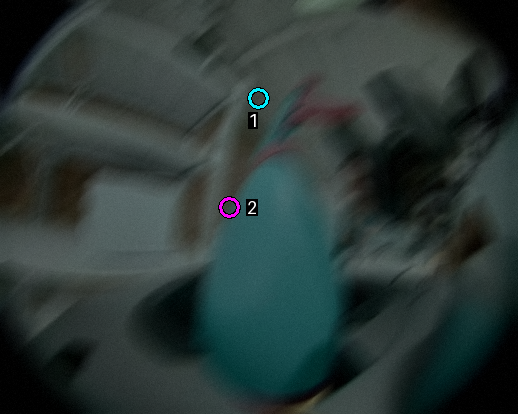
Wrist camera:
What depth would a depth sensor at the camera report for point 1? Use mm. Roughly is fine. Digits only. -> 1130
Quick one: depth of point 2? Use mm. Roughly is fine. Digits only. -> 1421
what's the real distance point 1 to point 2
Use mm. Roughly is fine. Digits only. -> 1319
